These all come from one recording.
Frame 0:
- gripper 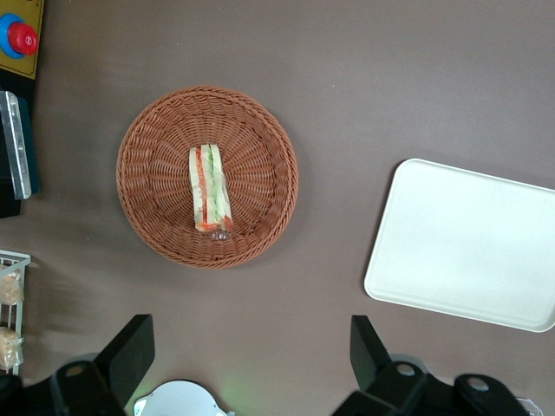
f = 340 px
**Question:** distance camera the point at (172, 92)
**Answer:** 51.7 cm.

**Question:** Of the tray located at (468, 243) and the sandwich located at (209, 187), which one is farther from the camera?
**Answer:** The tray.

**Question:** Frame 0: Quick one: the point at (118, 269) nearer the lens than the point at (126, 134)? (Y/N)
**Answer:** N.

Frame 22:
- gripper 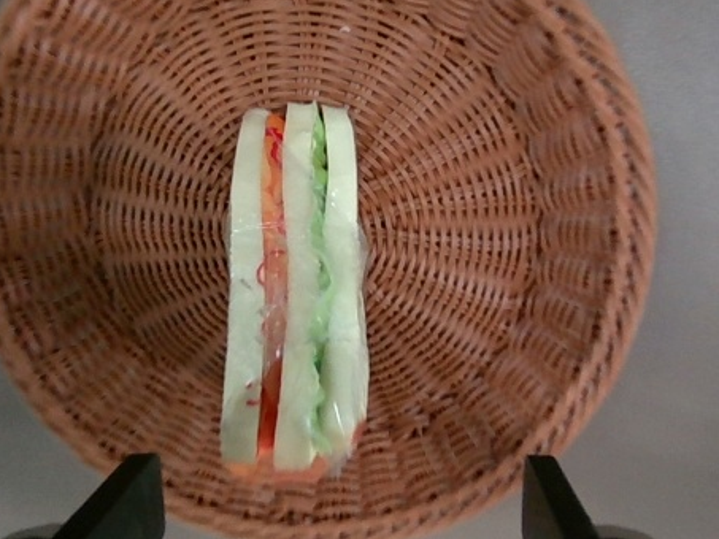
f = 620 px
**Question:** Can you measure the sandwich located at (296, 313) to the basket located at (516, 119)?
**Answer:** 13.8 cm.

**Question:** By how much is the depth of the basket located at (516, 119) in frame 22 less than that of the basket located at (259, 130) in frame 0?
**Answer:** 27.9 cm.

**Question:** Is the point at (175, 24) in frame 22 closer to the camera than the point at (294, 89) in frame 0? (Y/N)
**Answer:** Y.

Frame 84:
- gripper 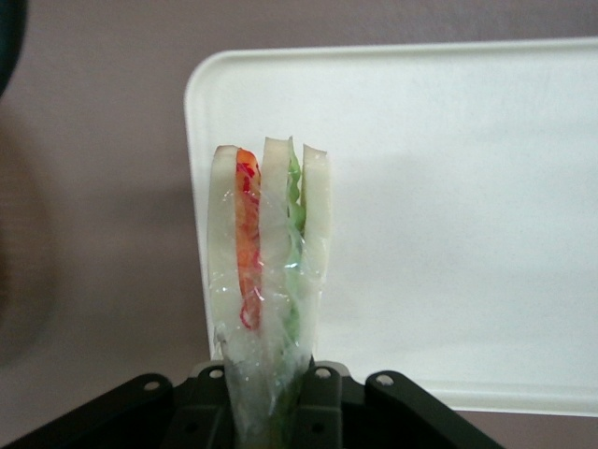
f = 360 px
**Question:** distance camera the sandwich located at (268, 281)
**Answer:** 12.0 cm.

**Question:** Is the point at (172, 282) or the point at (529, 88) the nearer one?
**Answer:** The point at (529, 88).

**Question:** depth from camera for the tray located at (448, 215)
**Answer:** 25.7 cm.

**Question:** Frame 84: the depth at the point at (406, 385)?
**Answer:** 10.9 cm.

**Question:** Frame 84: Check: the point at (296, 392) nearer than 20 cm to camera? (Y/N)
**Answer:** Y.

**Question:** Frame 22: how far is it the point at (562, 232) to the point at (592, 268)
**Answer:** 2.4 cm.

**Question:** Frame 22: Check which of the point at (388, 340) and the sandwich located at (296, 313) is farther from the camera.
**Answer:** The point at (388, 340).

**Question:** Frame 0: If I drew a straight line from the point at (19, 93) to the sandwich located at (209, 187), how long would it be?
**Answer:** 32.7 cm.

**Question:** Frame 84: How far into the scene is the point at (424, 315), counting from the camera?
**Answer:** 28.0 cm.

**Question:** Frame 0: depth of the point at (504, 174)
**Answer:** 58.7 cm.

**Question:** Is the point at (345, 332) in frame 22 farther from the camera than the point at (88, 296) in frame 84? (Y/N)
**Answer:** N.

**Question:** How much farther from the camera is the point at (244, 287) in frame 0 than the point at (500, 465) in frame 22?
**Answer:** 36.2 cm.

